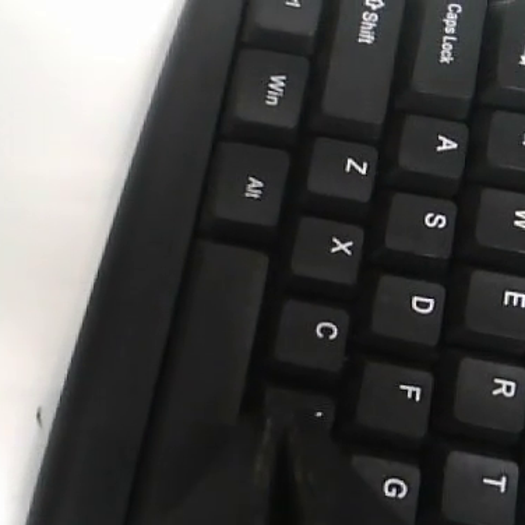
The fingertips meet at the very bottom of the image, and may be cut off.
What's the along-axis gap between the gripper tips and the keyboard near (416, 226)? 4.7 cm
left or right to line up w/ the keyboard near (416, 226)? right
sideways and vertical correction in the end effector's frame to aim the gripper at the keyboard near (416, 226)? right 3.1 cm; up 3.7 cm
